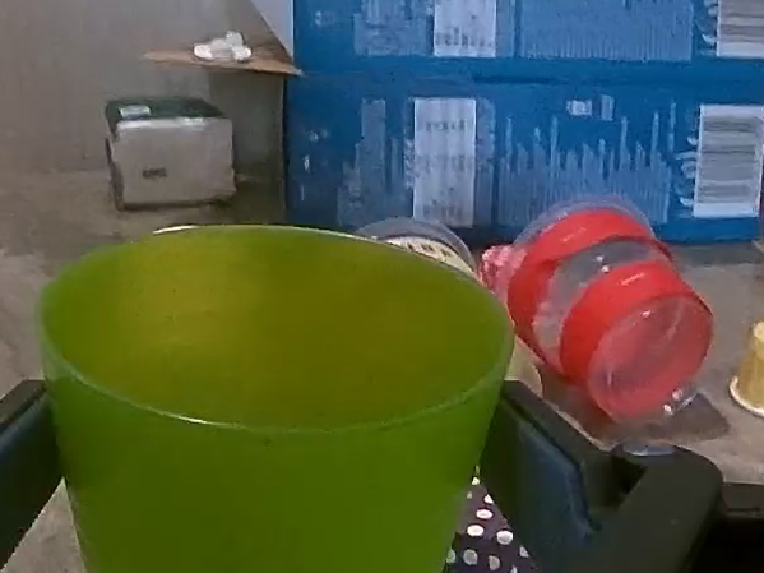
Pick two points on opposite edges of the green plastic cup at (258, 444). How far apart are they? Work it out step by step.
Actual size ≈ 5.4 cm
Opposite edges: (59, 444), (482, 444)
Apparent size = 482 − 59 = 423 px
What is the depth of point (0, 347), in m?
0.41
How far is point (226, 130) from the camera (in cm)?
66.6
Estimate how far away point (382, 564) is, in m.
0.11
